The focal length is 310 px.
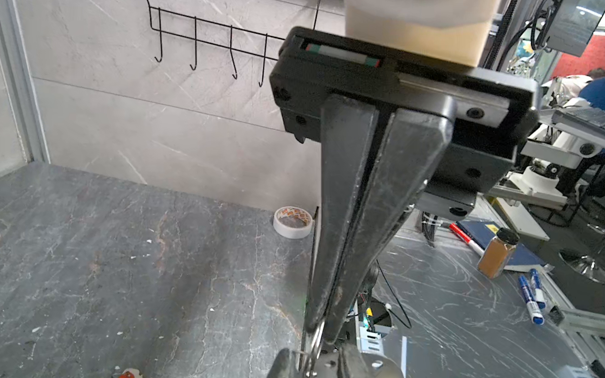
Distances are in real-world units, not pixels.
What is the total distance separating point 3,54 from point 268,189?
63.9 centimetres

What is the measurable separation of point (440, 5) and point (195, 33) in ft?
2.35

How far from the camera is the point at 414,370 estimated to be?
1.527ft

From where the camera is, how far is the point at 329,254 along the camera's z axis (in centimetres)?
10.2

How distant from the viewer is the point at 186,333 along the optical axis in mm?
464

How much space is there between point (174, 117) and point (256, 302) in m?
0.47

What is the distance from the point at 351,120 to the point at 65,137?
3.096 feet

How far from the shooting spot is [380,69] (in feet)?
0.36

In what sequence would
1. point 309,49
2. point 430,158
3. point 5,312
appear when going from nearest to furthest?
point 430,158 < point 309,49 < point 5,312

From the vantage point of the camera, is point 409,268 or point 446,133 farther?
point 409,268

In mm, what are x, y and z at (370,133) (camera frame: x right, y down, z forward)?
(24, -18, 104)

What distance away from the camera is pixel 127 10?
0.67 m

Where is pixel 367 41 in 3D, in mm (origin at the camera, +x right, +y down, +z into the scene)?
(26, -54, 120)

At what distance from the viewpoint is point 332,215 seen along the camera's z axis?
10.3 cm

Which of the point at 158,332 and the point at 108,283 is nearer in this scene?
the point at 158,332

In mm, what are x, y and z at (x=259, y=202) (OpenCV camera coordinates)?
(-114, 34, 836)

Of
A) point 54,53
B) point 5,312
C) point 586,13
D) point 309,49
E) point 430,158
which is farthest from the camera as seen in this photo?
point 54,53

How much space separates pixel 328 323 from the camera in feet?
0.33

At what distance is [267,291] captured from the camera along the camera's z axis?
554mm

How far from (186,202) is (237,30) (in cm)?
37.9

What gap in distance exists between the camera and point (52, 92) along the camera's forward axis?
0.76 m

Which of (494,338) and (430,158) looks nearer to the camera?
(430,158)

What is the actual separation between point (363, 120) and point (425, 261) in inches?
26.60
